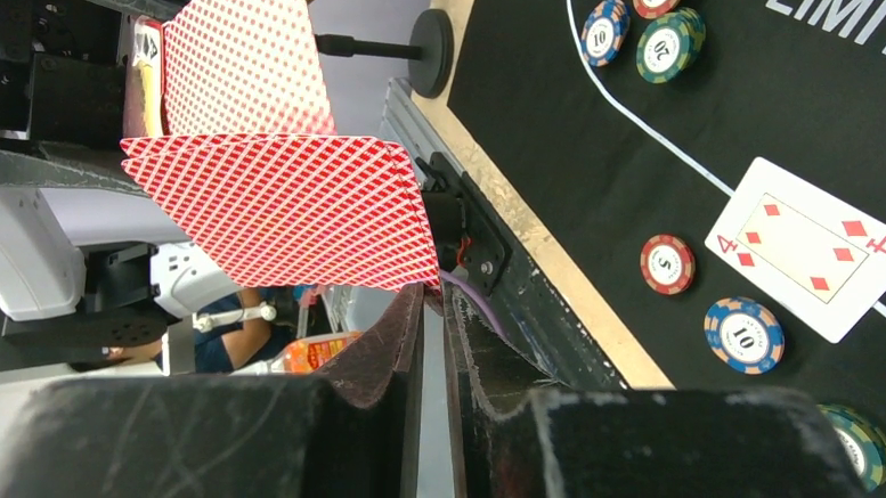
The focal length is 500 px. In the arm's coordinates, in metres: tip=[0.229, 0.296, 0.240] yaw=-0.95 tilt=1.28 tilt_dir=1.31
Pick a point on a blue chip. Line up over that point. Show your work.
Blue chip: at (744, 334)
Where the gripper would land: (842, 286)
Gap right in the image ≈ -0.042 m
Gap up in the image ≈ -0.030 m
Image right, in the arm's axes = (cos(yaw), sin(yaw)) = (cos(-0.95), sin(-0.95)) = (0.582, -0.813)
Image up, in the arm's axes = (-sin(yaw), cos(yaw)) = (0.813, 0.582)
Move = gap right · image right + gap up · image up = -0.042 · (0.582, -0.813) + (-0.030) · (0.813, 0.582) = (-0.049, 0.017) m
New position = tip + move = (0.229, 0.296) + (-0.049, 0.017) = (0.180, 0.313) m
Length of the move = √((-0.049)² + 0.017²) = 0.052 m
Lined up before the move (within 0.02 m)? 0.052 ≥ 0.02, so no
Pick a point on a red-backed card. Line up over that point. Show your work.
Red-backed card: at (289, 207)
Where the gripper would land: (842, 286)
Gap right in the image ≈ -0.004 m
Gap up in the image ≈ 0.032 m
Image right, in the arm's axes = (cos(yaw), sin(yaw)) = (cos(-0.95), sin(-0.95)) = (0.582, -0.813)
Image up, in the arm's axes = (-sin(yaw), cos(yaw)) = (0.813, 0.582)
Move = gap right · image right + gap up · image up = -0.004 · (0.582, -0.813) + 0.032 · (0.813, 0.582) = (0.024, 0.022) m
New position = tip + move = (0.229, 0.296) + (0.024, 0.022) = (0.253, 0.318) m
Length of the move = √(0.024² + 0.022²) = 0.033 m
Lined up before the move (within 0.02 m)? 0.033 ≥ 0.02, so no
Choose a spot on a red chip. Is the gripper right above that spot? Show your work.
Red chip: at (666, 263)
Where the gripper would land: (842, 286)
Gap right in the image ≈ -0.097 m
Gap up in the image ≈ 0.008 m
Image right, in the arm's axes = (cos(yaw), sin(yaw)) = (cos(-0.95), sin(-0.95)) = (0.582, -0.813)
Image up, in the arm's axes = (-sin(yaw), cos(yaw)) = (0.813, 0.582)
Move = gap right · image right + gap up · image up = -0.097 · (0.582, -0.813) + 0.008 · (0.813, 0.582) = (-0.050, 0.084) m
New position = tip + move = (0.229, 0.296) + (-0.050, 0.084) = (0.179, 0.380) m
Length of the move = √((-0.050)² + 0.084²) = 0.098 m
Lined up (within 0.02 m)? 0.098 ≥ 0.02, so no
